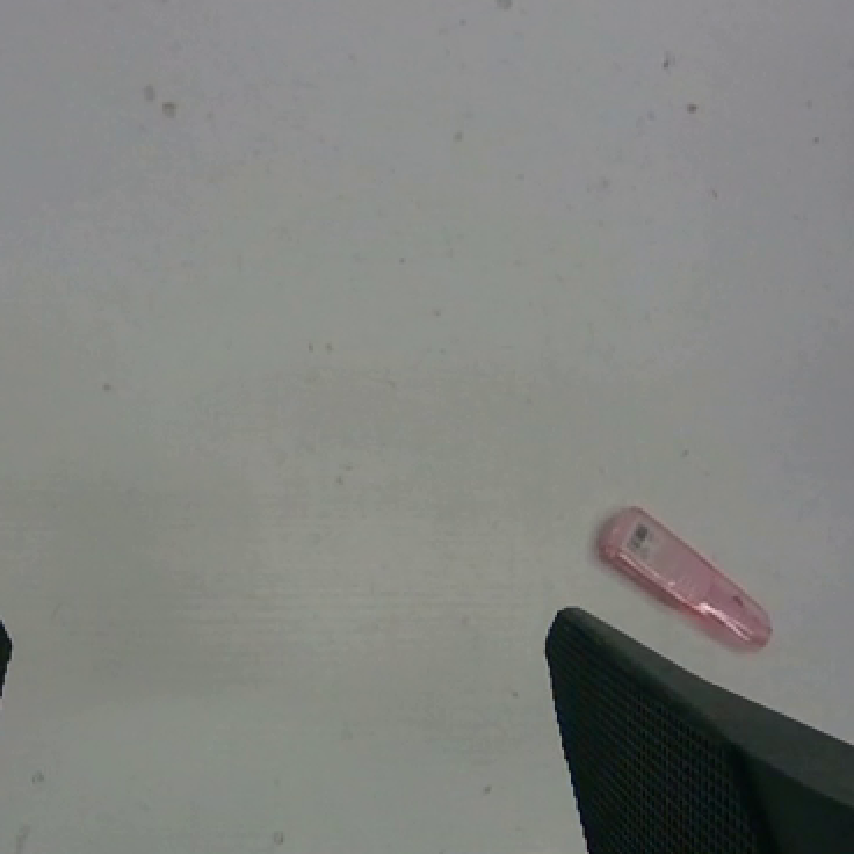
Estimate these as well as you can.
Query: State the lateral offset of the pink highlighter with respect to the gripper tips. Give it in inches. Roughly is fine.
Result: 6 inches to the right, roughly.
Query: Project the fingertip-to-pink highlighter vector onto the approach axis: how long is it? Give it in inches. Roughly is fine.
Result: 7 inches along the approach axis.
